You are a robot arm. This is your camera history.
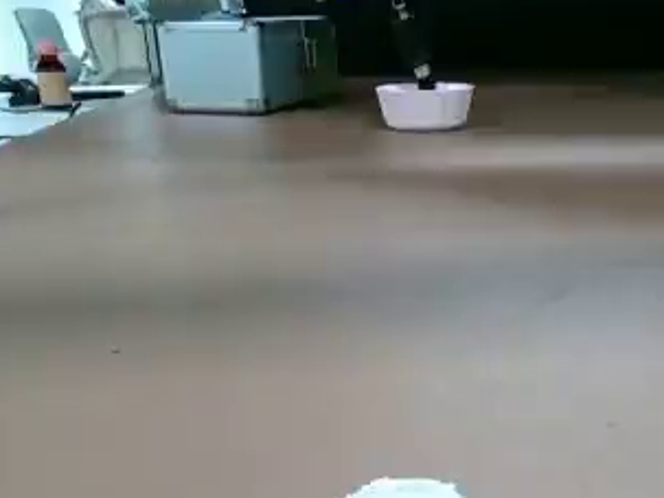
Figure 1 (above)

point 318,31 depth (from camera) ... 53.2 inches
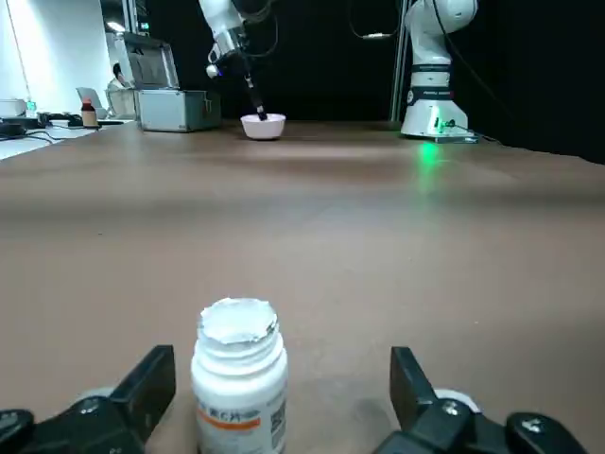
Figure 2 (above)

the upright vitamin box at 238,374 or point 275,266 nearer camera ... The upright vitamin box at 238,374
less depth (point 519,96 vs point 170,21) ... Point 519,96
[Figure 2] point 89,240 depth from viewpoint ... 12.7 inches
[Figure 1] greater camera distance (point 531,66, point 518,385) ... Point 531,66
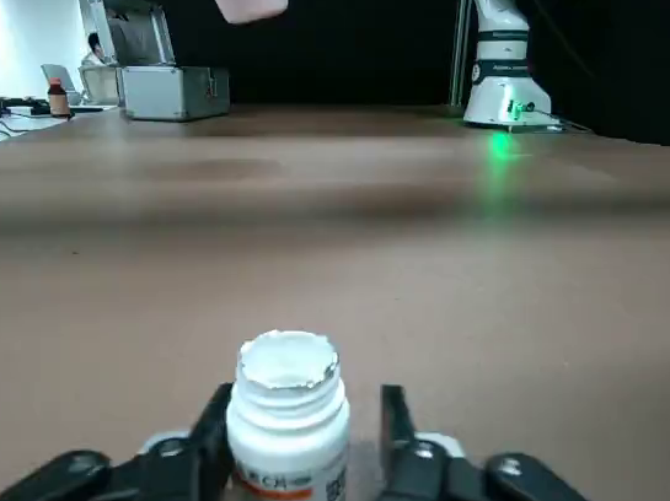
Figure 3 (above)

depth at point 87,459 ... 4.0 inches
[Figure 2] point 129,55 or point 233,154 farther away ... Point 129,55
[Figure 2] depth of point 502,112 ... 40.4 inches
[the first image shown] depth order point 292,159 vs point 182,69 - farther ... Point 182,69
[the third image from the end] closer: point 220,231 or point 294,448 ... Point 294,448
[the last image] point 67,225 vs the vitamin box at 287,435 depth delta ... 11.1 inches
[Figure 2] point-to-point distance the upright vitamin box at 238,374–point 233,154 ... 26.6 inches
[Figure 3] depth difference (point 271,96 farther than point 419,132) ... 27.0 inches
